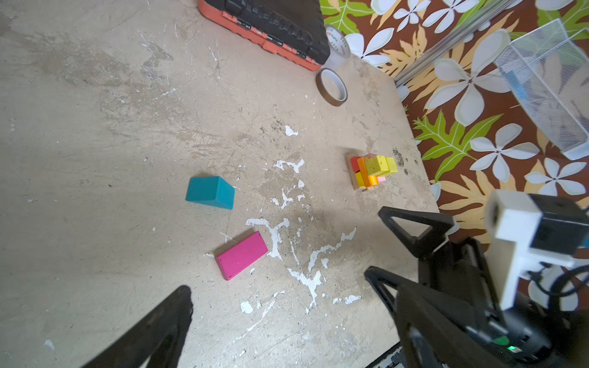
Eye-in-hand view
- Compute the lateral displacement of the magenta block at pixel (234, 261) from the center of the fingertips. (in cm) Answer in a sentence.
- For the fingers to line up with the magenta block at pixel (234, 261), the hand should shift 6.9 cm left.
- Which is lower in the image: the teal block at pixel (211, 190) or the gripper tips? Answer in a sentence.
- In the image, the gripper tips appear lower than the teal block at pixel (211, 190).
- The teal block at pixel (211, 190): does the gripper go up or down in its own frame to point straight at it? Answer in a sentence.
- In gripper coordinates, pointing straight at the teal block at pixel (211, 190) requires the gripper to move down.
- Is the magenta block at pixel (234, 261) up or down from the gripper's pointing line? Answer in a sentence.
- For pointing at the magenta block at pixel (234, 261), the required vertical shift in the tool frame is down.
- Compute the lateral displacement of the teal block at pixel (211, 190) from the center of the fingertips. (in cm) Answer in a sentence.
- For the fingers to line up with the teal block at pixel (211, 190), the hand should shift 9.6 cm left.
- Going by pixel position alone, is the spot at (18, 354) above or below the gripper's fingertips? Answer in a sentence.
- The spot at (18, 354) appears below the gripper's fingertips in the picture.
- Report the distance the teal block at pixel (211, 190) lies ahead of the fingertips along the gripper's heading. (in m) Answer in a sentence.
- Only counting the approach direction, the teal block at pixel (211, 190) is forward of the fingertip plane by 0.157 m.
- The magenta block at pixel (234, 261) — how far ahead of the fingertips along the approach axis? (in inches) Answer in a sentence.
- Along the tool axis, the magenta block at pixel (234, 261) sits beyond the tool tip by 4.7 in.
